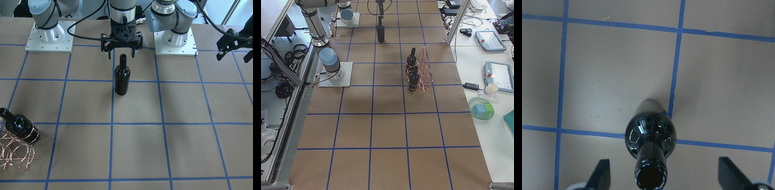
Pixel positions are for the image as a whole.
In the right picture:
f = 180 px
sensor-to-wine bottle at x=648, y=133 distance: 0.229 m.
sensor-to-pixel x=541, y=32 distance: 0.385 m.
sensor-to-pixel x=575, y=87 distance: 0.396 m.
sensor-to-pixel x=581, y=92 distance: 0.397 m.
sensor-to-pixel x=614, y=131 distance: 0.406 m.
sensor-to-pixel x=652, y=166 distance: 0.163 m.
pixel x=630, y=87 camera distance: 0.395 m.
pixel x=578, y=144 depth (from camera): 0.409 m.
